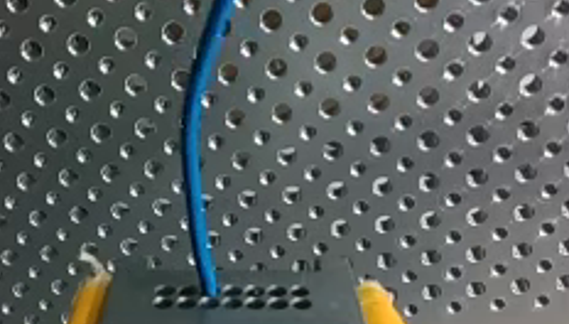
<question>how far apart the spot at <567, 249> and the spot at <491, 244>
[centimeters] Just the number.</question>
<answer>3.5</answer>
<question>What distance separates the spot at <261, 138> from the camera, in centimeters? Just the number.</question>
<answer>32.4</answer>
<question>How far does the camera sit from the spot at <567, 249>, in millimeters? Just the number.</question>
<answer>347</answer>
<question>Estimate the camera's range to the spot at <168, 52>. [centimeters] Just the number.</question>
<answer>30.2</answer>
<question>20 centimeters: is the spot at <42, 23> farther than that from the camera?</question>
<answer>Yes.</answer>
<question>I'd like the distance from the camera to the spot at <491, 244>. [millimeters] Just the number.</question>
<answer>343</answer>
